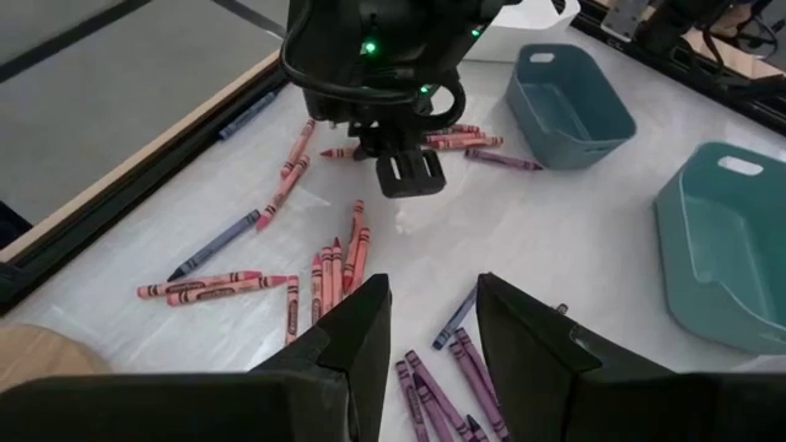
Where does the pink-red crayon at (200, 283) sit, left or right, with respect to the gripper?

left

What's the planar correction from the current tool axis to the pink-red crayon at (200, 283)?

168 millimetres to the left and 97 millimetres down

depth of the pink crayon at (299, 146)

402 millimetres

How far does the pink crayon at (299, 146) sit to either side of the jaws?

110 millimetres to the left

